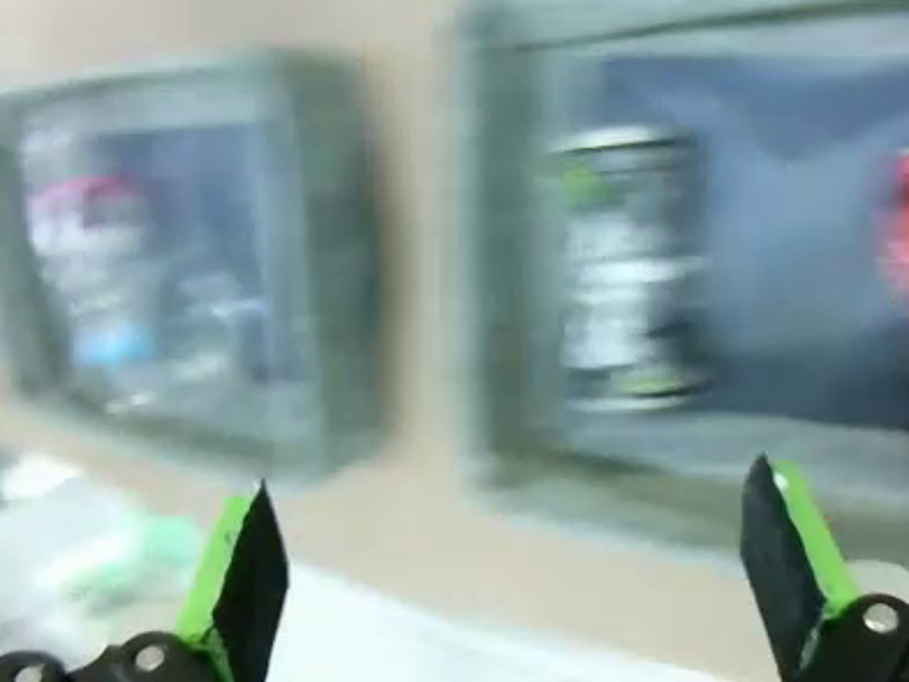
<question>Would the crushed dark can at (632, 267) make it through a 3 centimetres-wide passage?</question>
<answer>no</answer>
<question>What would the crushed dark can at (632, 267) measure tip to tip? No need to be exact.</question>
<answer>13 centimetres</answer>
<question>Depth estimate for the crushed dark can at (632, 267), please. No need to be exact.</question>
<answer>37 centimetres</answer>
